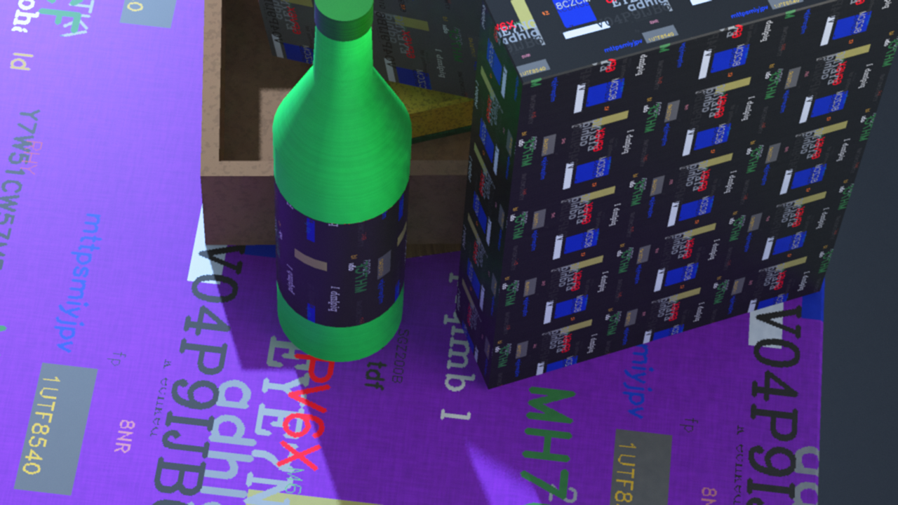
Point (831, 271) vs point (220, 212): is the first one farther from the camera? yep
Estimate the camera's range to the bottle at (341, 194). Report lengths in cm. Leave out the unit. 136
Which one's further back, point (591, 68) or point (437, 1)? point (437, 1)
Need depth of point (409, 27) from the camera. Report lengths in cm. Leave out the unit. 151
